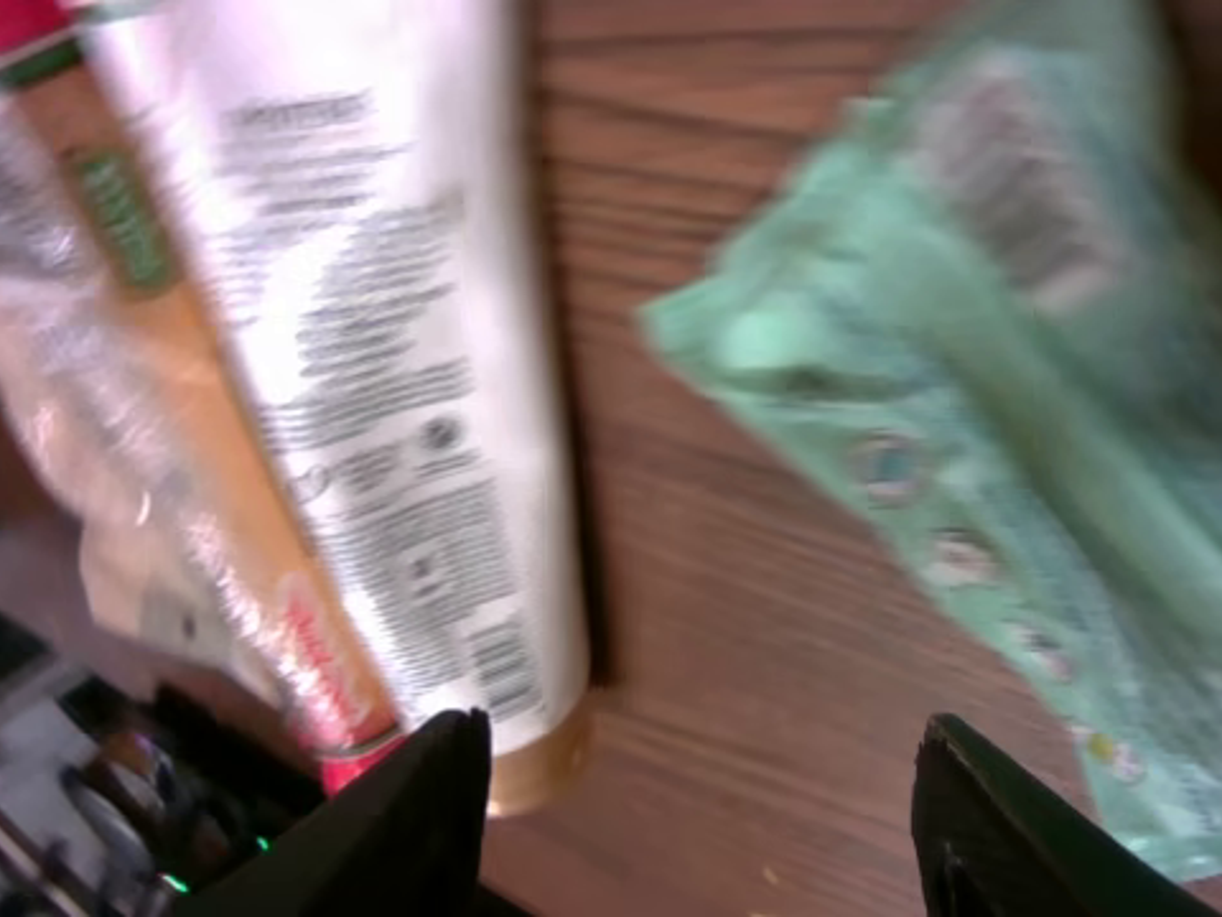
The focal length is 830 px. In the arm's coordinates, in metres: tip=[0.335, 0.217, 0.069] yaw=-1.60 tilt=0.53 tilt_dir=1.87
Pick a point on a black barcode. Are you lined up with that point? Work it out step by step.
Black barcode: at (505, 666)
Going straight down, the gripper lands at: (903, 442)
Error right in the image ~ -0.075 m
Error up in the image ~ -0.066 m
Image right, in the arm's axes = (cos(yaw), sin(yaw)) = (cos(-1.60), sin(-1.60)) = (-0.029, -1.000)
Image up, in the arm's axes = (-sin(yaw), cos(yaw)) = (1.000, -0.029)
Move = error right * image right + error up * image up = -0.075 * (-0.029, -1.000) + (-0.066) * (1.000, -0.029) = (-0.064, 0.077) m
Target = tip + move = (0.335, 0.217) + (-0.064, 0.077) = (0.271, 0.294) m
Length of the move = sqrt((-0.064)**2 + 0.077**2) = 0.100 m
Lined up (within 0.02 m)? 0.100 >= 0.02, so no
